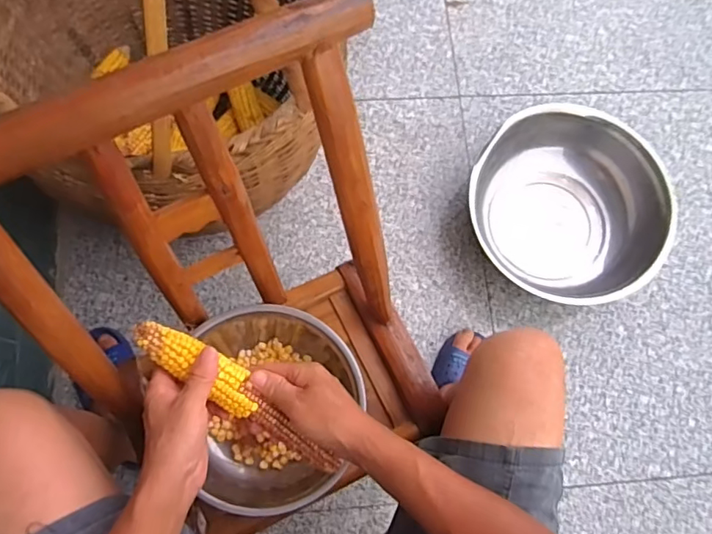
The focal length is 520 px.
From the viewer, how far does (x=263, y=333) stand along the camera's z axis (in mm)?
661

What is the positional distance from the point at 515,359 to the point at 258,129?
0.41m

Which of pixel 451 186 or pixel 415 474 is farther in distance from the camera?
pixel 451 186

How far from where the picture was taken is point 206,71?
0.39m

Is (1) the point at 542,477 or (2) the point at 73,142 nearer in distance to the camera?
(2) the point at 73,142

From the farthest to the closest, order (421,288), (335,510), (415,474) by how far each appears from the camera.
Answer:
(421,288), (335,510), (415,474)

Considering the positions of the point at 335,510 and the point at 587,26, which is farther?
the point at 587,26

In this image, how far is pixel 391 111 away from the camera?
3.730ft

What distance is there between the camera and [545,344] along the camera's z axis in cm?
50.3

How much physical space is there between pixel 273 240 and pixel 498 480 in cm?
67.5

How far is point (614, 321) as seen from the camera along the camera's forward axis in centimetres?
104.0

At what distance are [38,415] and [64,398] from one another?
0.50m

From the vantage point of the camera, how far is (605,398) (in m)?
0.99

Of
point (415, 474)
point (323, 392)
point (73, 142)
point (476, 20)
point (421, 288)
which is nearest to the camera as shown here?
point (73, 142)

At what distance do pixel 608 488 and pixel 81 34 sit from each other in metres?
1.25

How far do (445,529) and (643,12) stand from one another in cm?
130.8

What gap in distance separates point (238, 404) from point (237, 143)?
32.3 centimetres

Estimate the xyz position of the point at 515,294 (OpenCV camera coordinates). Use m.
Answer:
(0.309, 0.060, 1.036)

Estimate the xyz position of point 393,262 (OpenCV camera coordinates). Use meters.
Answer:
(0.069, -0.004, 1.031)

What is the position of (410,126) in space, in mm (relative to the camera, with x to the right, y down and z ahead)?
(109, -284, 1127)

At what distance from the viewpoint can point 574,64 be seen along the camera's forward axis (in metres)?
1.23

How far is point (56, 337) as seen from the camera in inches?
17.22

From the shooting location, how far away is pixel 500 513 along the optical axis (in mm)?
403
